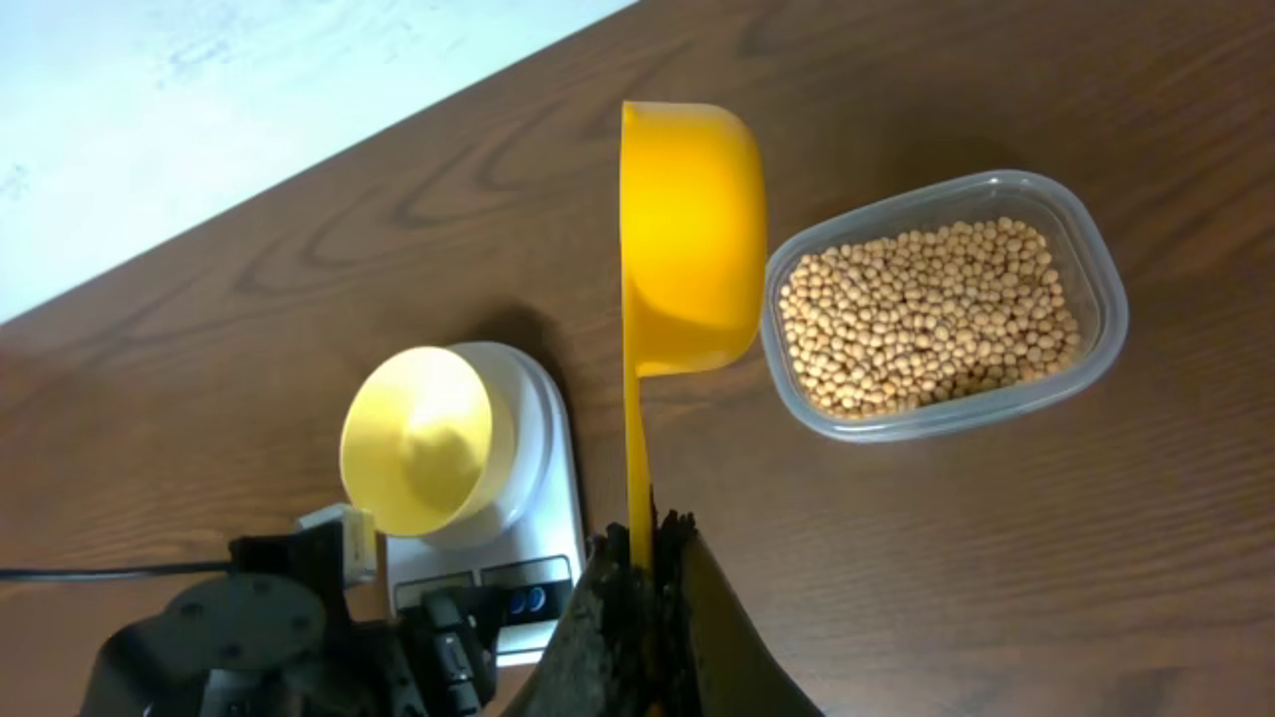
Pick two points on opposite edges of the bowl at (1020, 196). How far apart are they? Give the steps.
True size: about 12.1 cm
Edges: (904, 193), (976, 425)
Size in the image = sqrt((976 - 904)^2 + (425 - 193)^2) = 243 px
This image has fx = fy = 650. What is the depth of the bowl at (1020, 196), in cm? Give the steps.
Depth = focal length * true size / size in the image = 650 * 12.1 / 243 = 32.4 cm
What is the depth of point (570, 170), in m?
0.518
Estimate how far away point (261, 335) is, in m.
0.613
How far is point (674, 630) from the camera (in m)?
0.072
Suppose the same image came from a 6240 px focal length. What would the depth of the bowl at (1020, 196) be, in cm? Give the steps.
Depth = focal length * true size / size in the image = 6240 * 12.1 / 243 = 310.7 cm
